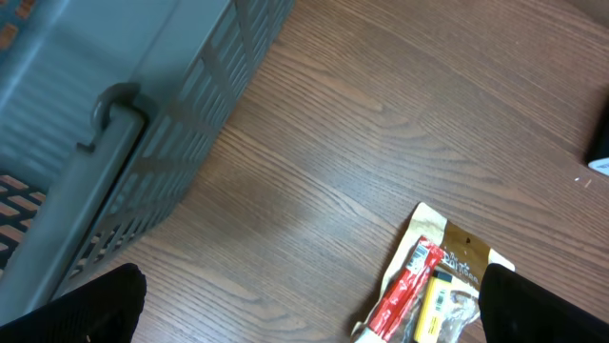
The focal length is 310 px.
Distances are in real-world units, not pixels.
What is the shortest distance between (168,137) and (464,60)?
1.259 ft

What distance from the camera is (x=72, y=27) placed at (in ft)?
1.143

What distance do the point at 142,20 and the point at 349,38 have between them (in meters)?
0.248

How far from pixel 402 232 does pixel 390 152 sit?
10.1 centimetres

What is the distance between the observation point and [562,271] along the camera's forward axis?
1.331 feet

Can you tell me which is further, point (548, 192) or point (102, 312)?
point (548, 192)

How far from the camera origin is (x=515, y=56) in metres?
0.406

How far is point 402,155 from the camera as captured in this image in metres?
0.393

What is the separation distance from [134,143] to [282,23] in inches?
11.87

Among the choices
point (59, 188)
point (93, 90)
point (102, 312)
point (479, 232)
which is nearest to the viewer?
point (102, 312)

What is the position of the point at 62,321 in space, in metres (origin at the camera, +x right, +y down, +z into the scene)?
(-0.051, 0.031, 0.064)

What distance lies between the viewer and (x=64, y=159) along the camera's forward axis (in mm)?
342

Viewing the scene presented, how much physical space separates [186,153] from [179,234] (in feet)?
0.525

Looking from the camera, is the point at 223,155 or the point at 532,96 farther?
the point at 532,96

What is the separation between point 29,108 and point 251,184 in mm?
261

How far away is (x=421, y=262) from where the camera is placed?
36.4 centimetres

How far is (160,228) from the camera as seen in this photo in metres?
0.370

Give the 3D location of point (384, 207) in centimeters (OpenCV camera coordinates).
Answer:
(9.9, 4.4, 39.0)

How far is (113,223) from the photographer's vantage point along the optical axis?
0.167 metres

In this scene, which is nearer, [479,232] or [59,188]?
[59,188]

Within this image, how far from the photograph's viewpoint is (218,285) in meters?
0.375

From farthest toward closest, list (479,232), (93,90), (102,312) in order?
(479,232) > (93,90) > (102,312)

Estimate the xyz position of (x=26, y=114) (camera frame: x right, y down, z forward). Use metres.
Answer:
(-0.312, -0.064, 0.341)
